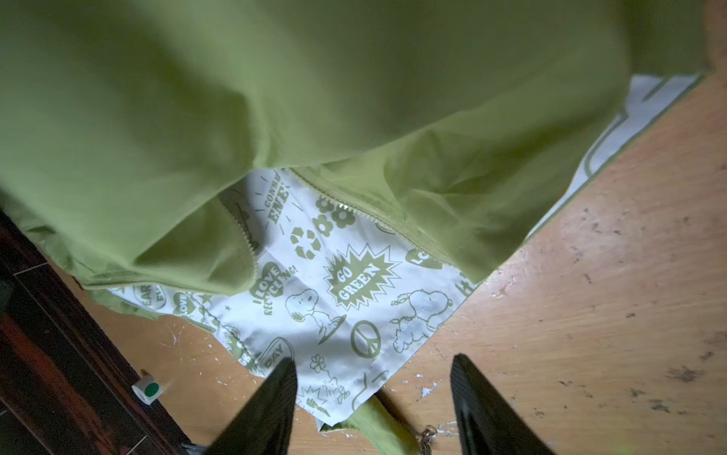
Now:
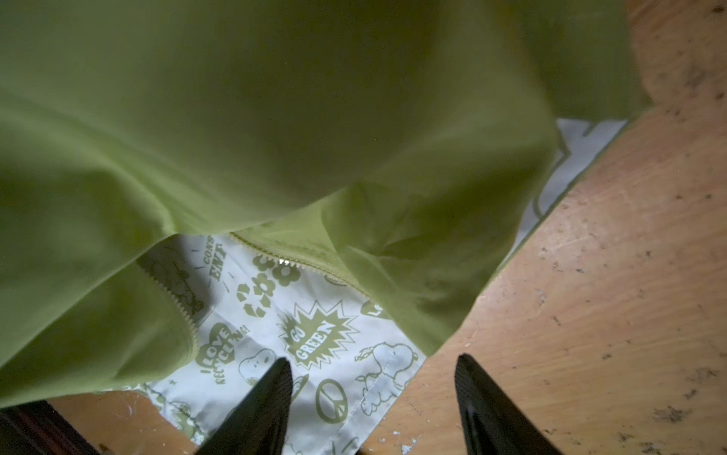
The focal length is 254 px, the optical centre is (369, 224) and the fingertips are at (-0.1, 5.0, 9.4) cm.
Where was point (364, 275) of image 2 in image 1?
[425, 213]
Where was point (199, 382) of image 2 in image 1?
[250, 311]
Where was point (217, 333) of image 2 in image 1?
[269, 271]
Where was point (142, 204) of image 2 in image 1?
[253, 133]
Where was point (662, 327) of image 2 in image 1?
[688, 290]
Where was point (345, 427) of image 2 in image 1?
[377, 361]
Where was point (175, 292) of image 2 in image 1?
[242, 227]
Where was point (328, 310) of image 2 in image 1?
[376, 254]
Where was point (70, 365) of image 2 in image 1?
[185, 257]
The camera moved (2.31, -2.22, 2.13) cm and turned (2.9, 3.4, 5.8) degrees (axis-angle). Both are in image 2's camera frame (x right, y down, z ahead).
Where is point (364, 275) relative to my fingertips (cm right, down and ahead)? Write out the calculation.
Same point in image 1: (425, 213)
Lens distortion: small, but non-square pixels can throw off triangulation
Depth by eye ~ 11.3 cm
Right of the camera ~ -0.2 cm
Down from the camera ~ 2.1 cm
From the fingertips = (right, down, depth) - fingertips = (-0.2, 2.1, 11.3) - (-0.1, 5.0, 9.4) = (-0.1, -2.9, 1.9) cm
Is that point where the fingertips would close? no
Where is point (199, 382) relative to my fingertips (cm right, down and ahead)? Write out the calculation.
Same point in image 1: (250, 311)
Lens distortion: small, but non-square pixels can throw off triangulation
Depth by eye ~ 21.8 cm
Right of the camera ~ -14.6 cm
Down from the camera ~ 12.6 cm
From the fingertips = (right, down, depth) - fingertips = (-14.6, 12.6, 21.8) - (-0.1, 5.0, 9.4) = (-14.5, 7.6, 12.4) cm
Is that point where the fingertips would close? no
